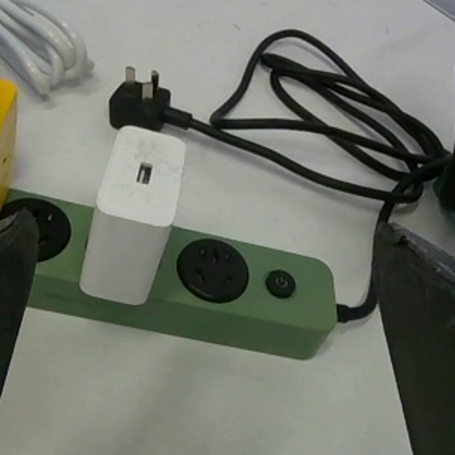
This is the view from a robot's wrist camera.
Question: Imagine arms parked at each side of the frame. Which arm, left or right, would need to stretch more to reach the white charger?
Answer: right

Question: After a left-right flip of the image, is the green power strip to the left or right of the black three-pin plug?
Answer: left

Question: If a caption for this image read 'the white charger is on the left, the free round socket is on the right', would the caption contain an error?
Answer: no

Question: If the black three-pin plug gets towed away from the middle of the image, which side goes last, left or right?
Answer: right

